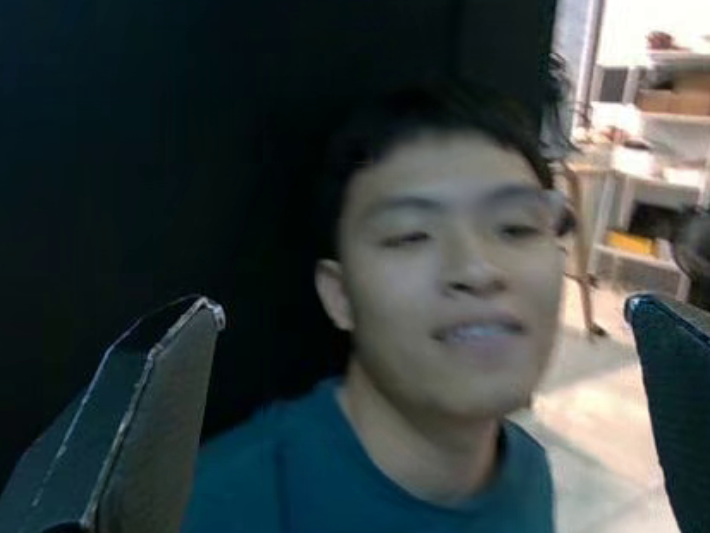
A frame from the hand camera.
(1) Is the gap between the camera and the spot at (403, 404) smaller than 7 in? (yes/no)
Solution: No
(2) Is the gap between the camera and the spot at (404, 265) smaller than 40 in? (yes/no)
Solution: Yes
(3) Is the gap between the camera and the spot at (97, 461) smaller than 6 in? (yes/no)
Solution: Yes
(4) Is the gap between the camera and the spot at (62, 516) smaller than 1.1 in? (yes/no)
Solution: No
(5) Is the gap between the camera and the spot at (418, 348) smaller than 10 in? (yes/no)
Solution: No
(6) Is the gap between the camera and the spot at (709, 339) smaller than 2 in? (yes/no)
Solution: No
